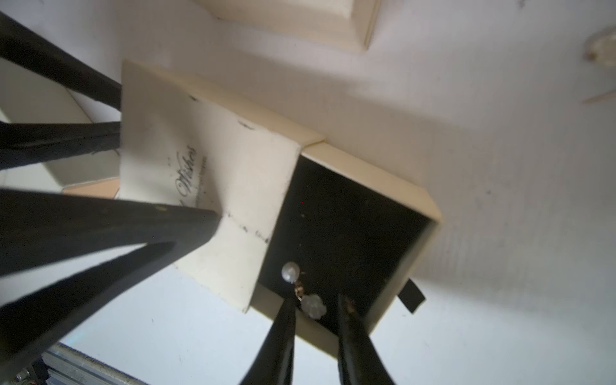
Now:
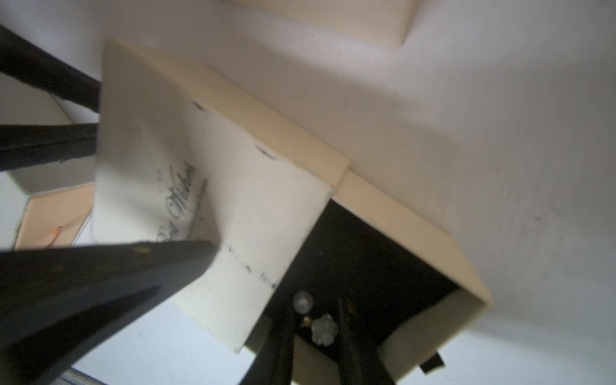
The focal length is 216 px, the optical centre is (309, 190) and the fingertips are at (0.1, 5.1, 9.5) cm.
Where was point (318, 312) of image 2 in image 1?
[308, 289]
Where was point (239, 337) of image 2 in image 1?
[245, 296]
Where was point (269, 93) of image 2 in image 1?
[261, 94]
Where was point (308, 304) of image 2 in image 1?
[296, 272]
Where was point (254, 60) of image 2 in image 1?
[248, 67]
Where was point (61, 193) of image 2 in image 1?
[89, 185]
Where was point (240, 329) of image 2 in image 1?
[245, 288]
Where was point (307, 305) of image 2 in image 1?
[295, 273]
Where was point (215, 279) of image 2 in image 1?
[220, 245]
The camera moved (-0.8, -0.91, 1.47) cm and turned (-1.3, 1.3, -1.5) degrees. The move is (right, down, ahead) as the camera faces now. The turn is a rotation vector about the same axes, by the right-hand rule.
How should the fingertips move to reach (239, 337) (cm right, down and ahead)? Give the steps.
Same point in image 1: (245, 296)
Lens distortion: small
Without the rotation = (245, 296) rotated by (1.3, -1.3, 1.5) degrees = (238, 289)
Disparity in y = 289 - 337 = -48 px
Pixels from centre = 289 - 190 = 99 px
Depth = (focal length × move down - pixels from centre × move ahead) / disparity = (216 × (-0.91) - 99 × 1.47) / (-48) = (-196.56 - 145.53) / (-48) = -342.09 / (-48) = 7.1 cm
Right of the camera ≈ -2.3 cm
Down from the camera ≈ 4.6 cm
From the fingertips = (right, down, depth) - fingertips = (-2.3, 4.6, 7.1) - (0.1, 5.1, 9.5) = (-2.4, -0.5, -2.4) cm
Is that point where the fingertips would close? maybe
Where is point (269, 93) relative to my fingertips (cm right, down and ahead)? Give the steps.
Same point in image 1: (261, 94)
Lens distortion: small, but non-square pixels can throw off triangulation
Depth by eye ≈ 8.6 cm
Right of the camera ≈ -1.6 cm
Down from the camera ≈ -3.6 cm
From the fingertips = (right, down, depth) - fingertips = (-1.6, -3.6, 8.6) - (0.1, 5.1, 9.5) = (-1.7, -8.7, -0.9) cm
Is that point where the fingertips would close? no
